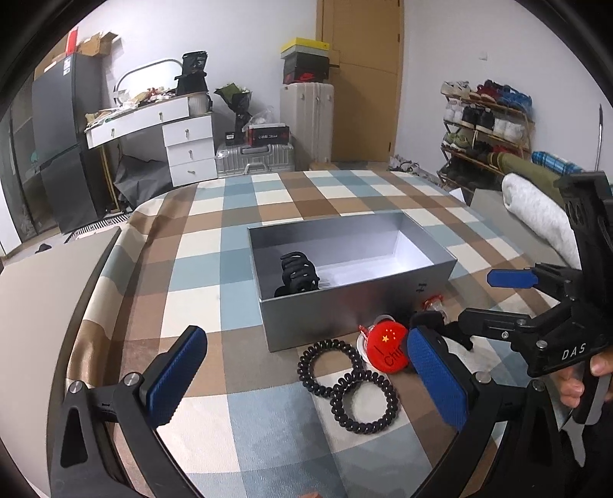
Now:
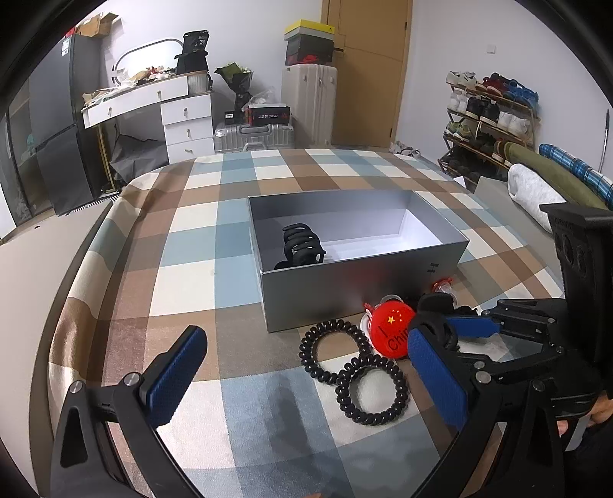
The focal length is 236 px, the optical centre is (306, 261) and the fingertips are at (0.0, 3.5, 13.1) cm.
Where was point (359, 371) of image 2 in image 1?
[352, 385]
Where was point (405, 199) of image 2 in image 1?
[397, 222]
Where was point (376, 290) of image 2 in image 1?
[370, 310]
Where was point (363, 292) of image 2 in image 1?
[357, 313]
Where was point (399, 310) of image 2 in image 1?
[392, 328]
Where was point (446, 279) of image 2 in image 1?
[437, 296]
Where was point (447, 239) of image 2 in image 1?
[436, 259]
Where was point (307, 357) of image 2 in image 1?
[305, 374]
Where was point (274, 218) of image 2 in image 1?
[273, 246]
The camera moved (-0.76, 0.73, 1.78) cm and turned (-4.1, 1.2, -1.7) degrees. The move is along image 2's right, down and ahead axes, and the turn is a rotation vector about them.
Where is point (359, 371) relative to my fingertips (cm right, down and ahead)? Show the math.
Same point in image 1: (352, 385)
Lens distortion: large, but it mostly cancels out here
Without the rotation = (352, 385) rotated by (4.1, -1.2, 1.7) degrees = (342, 365)
Disparity in x = 342 − 359 = -17 px
Pixels from centre = 342 − 306 = 36 px
Depth = (focal length × move right − pixels from centre × move ahead) / disparity = (236 × (-0.76) − 36 × 1.78) / (-17) = (-179.36 − 64.08) / (-17) = -243.44 / (-17) = 14.3 cm
Right of the camera ≈ 3.6 cm
Down from the camera ≈ 7.3 cm
Offset = (right, down, depth) − fingertips = (3.6, 7.3, 14.3) − (0.0, 3.5, 13.1) = (3.6, 3.8, 1.2) cm
Between the fingers? no
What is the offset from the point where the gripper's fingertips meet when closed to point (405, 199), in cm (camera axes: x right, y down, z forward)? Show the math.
Same point in image 1: (397, 222)
Lens distortion: too large to triangulate
Depth by eye ≈ 24.4 cm
Right of the camera ≈ 11.1 cm
Down from the camera ≈ -7.0 cm
Offset = (right, down, depth) − fingertips = (11.1, -7.0, 24.4) − (0.0, 3.5, 13.1) = (11.1, -10.5, 11.3) cm
Between the fingers? no
